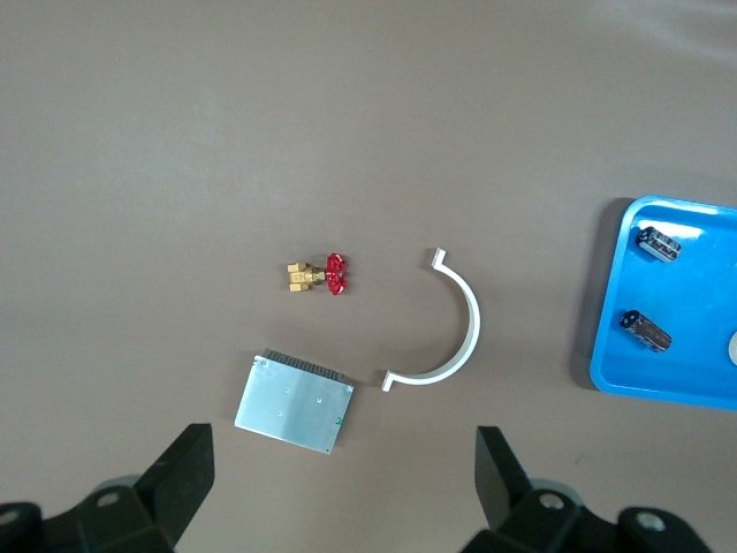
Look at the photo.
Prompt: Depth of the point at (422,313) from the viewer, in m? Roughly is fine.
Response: 0.60 metres

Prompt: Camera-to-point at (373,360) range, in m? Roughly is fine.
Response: 0.60 metres

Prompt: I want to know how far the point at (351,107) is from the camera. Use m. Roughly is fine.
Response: 0.56 metres

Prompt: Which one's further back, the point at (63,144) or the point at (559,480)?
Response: the point at (559,480)

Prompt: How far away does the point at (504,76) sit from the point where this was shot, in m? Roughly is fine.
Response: 0.56 metres

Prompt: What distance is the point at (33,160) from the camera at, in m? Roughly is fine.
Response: 0.55 metres

